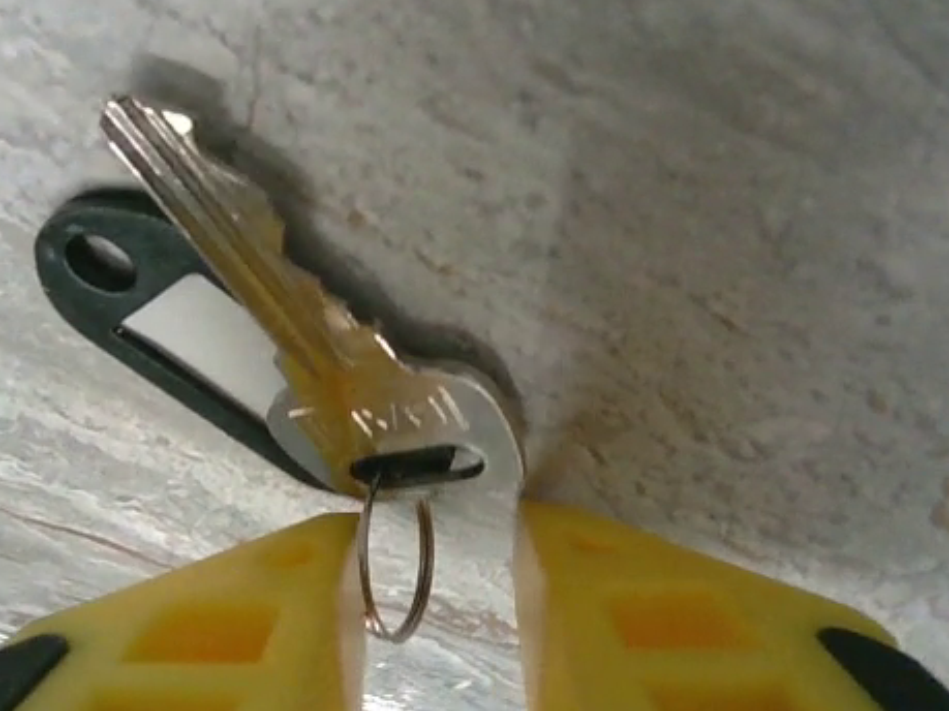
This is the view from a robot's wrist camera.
Q: Is there more horizontal room between the black oblong tag located at (131, 302) and the left edge of the photo than between it and the right edge?
A: no
Q: Sweeping your eyes across from the left edge, would the black oblong tag located at (131, 302) be seen before or after the midpoint?
A: before
Q: Cropping away the half of the image without the silvery key located at (255, 271), which half would be kept, right or left?
A: left
